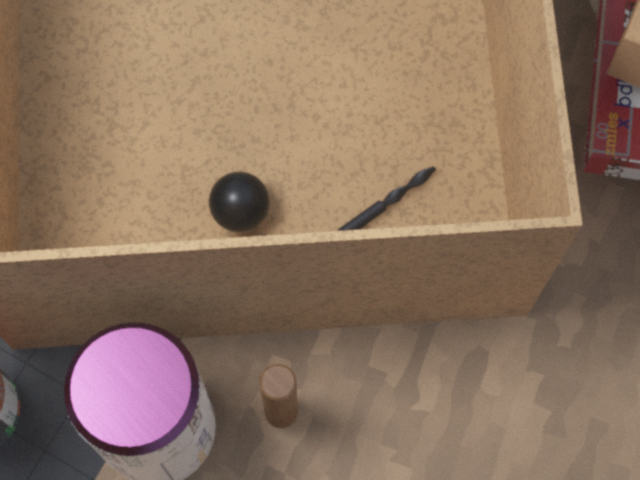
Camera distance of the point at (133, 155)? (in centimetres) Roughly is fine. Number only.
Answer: 82
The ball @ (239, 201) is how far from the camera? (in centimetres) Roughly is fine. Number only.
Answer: 77
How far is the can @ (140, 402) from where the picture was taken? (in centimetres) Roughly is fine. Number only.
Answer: 65
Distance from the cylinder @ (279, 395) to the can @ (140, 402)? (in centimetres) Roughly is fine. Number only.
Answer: 8
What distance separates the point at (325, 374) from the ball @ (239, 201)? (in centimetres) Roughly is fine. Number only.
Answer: 11
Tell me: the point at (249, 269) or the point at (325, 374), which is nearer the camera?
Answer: point at (249, 269)
